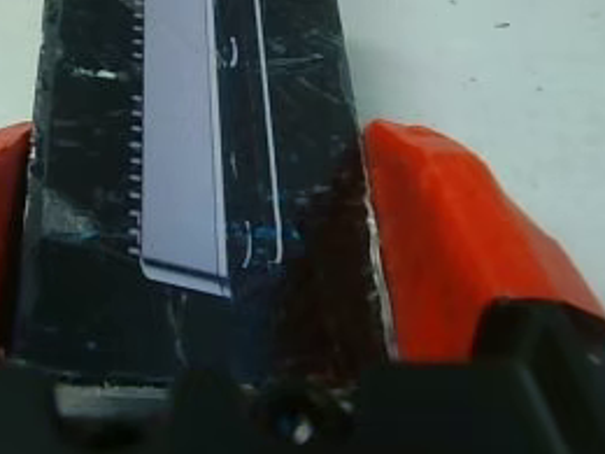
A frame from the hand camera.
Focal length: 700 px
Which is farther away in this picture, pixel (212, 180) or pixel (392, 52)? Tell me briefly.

It's pixel (392, 52).

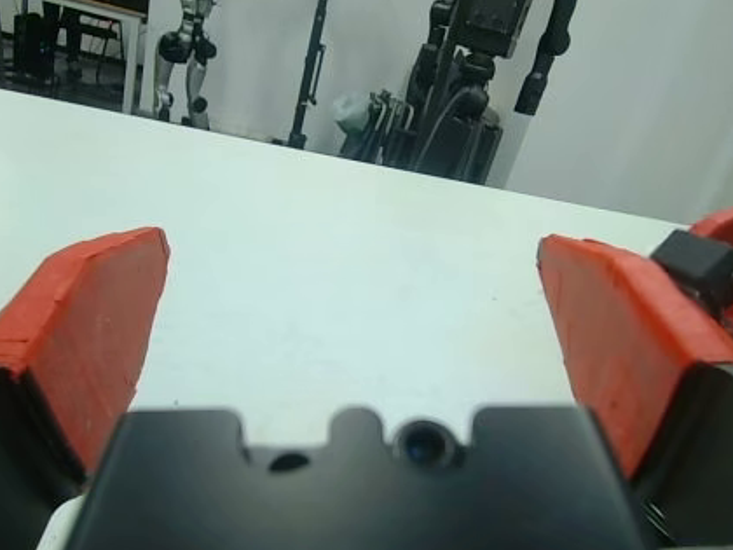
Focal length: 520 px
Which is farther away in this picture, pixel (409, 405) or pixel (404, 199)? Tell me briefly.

It's pixel (404, 199).

